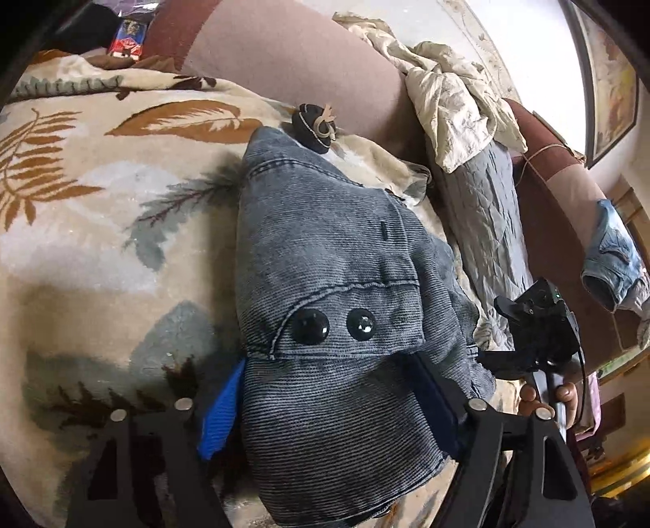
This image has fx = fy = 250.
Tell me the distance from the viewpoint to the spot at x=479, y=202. I'd say 380 millimetres.
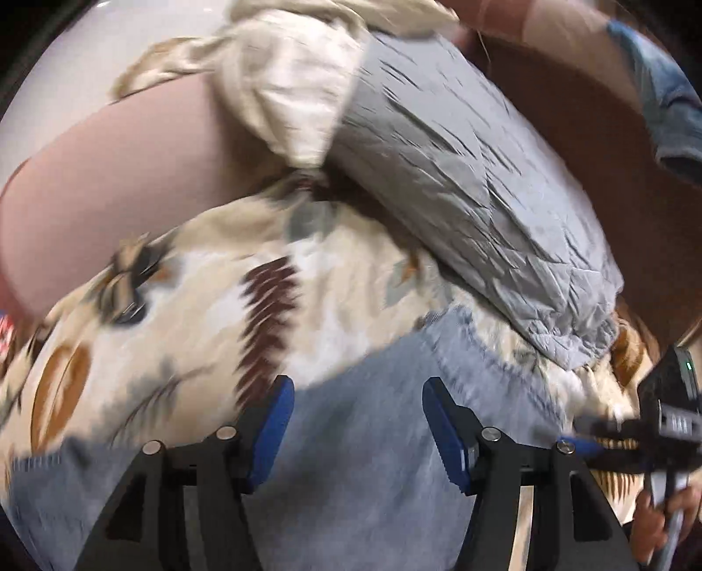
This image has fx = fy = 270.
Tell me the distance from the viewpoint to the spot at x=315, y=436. I'd say 161 millimetres.
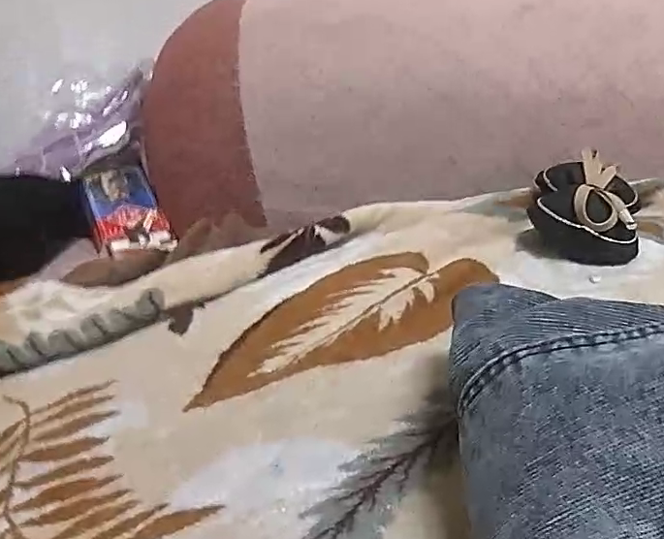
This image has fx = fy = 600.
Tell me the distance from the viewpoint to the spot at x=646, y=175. I'd say 419 millimetres.
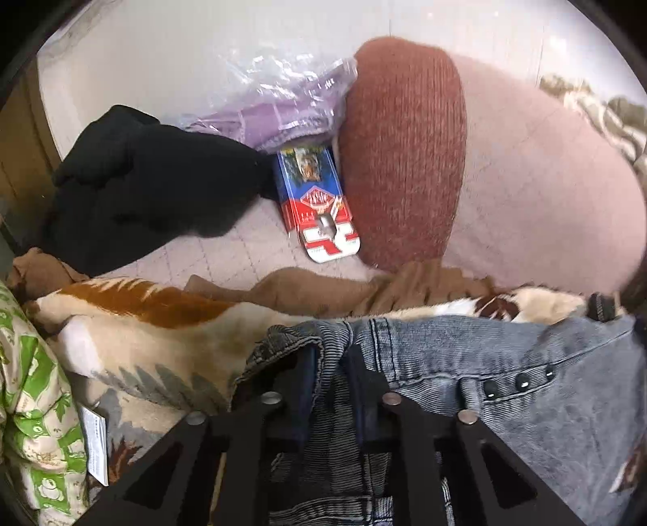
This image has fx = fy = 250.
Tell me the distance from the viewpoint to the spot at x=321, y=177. I'd say 201 millimetres.
